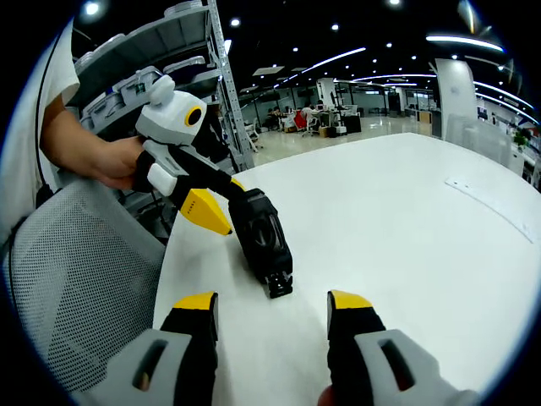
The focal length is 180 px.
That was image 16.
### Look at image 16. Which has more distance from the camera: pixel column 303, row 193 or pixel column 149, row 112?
pixel column 303, row 193

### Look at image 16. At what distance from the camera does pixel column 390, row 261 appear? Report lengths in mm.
167

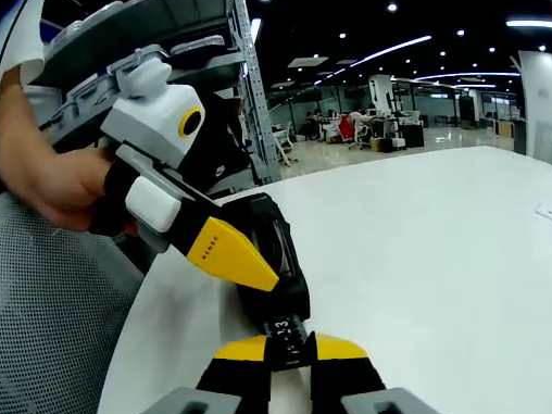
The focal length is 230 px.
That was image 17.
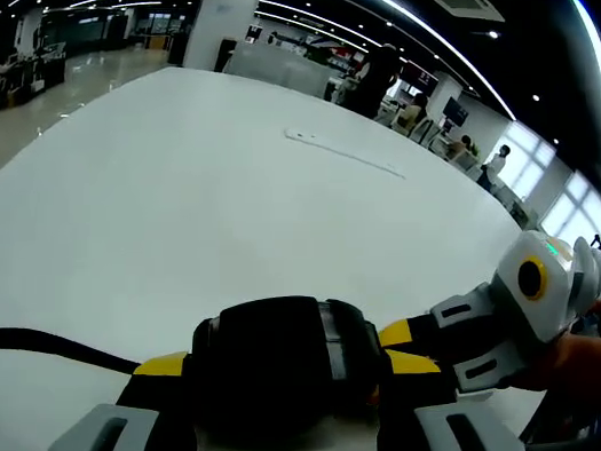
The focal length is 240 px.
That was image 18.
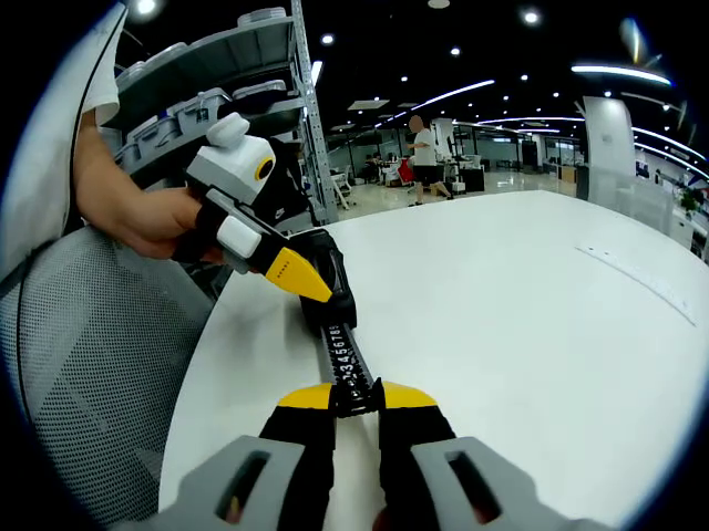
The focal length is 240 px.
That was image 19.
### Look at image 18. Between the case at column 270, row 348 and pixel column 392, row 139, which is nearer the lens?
case at column 270, row 348

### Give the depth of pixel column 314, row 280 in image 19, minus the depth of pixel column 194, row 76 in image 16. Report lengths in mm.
-507

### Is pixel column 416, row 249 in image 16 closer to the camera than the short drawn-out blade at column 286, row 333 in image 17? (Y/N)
N

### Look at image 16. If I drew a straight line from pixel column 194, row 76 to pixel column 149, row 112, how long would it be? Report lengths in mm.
846

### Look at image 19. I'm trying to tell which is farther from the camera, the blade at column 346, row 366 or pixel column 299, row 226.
pixel column 299, row 226

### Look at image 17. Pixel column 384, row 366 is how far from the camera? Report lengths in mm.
104

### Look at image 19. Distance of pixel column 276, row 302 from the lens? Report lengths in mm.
287

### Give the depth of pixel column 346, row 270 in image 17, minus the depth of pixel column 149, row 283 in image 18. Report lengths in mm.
56

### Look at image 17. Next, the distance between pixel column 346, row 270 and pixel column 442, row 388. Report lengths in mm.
142

